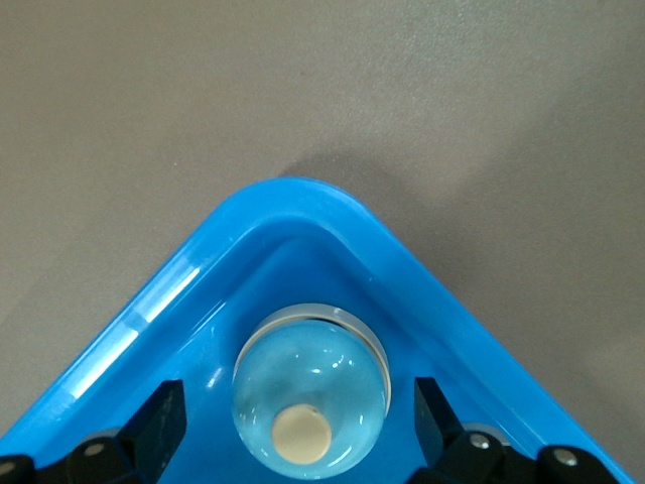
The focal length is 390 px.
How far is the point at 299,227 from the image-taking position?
0.451 ft

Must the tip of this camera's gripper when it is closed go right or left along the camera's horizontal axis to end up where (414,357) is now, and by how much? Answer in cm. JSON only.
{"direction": "right", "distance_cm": 4.9}

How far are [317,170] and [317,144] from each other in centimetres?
1.0

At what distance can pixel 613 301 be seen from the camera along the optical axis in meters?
0.16

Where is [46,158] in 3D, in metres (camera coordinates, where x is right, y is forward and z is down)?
(-0.119, 0.165, -0.036)

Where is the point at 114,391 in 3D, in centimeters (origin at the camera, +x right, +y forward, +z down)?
(-8.3, 15.2, 5.8)

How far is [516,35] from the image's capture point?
144mm

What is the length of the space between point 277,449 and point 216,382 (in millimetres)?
57

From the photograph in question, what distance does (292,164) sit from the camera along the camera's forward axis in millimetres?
157

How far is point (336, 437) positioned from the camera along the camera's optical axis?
0.430ft

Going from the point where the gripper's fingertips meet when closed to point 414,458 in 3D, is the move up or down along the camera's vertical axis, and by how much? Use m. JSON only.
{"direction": "down", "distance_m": 0.035}

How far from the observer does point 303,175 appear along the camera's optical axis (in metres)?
0.16

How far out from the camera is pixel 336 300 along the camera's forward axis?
0.533ft

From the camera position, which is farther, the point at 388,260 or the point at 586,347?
the point at 586,347

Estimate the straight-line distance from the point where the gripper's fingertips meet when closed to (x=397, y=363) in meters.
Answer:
0.04

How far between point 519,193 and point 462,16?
0.230 ft

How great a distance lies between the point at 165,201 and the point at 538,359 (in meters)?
0.17

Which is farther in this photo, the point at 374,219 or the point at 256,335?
the point at 256,335

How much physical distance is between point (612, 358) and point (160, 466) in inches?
6.98

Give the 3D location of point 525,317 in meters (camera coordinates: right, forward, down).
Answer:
(0.082, 0.159, 0.030)

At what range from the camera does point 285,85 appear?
0.15 metres

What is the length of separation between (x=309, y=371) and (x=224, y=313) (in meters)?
0.05

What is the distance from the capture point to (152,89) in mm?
157

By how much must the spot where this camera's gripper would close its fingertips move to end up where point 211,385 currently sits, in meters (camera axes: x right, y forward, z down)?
(-0.039, 0.008, 0.003)

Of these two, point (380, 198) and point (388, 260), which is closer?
point (388, 260)
